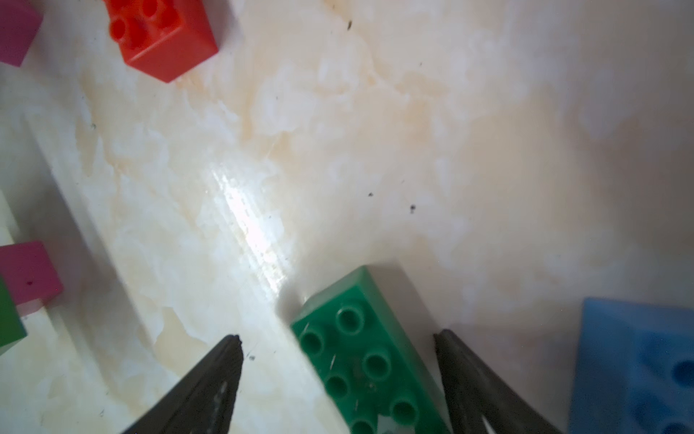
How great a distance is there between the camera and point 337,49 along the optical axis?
0.100 m

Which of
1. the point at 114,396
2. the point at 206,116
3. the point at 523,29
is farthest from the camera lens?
the point at 114,396

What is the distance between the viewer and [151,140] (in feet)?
0.399

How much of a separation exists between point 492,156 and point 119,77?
0.178m

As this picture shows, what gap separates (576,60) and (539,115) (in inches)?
0.78

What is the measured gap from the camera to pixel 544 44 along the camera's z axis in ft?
0.282

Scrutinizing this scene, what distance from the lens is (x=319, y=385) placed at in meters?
0.111

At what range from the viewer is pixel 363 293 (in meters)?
0.084

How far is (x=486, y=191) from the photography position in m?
0.092

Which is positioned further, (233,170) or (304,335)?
(233,170)

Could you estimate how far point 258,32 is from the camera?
0.351 feet

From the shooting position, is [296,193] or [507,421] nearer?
[507,421]

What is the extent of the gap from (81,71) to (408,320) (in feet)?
0.658

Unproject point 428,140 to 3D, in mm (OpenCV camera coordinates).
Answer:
(35, -26, 96)

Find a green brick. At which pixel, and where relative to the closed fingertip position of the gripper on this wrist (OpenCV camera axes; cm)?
[360, 361], offset (0.7, -0.1, -0.9)

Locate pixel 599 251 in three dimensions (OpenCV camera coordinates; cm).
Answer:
(9.2, 1.3, 8.6)

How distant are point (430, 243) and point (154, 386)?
0.160m

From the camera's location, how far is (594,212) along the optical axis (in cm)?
8.6
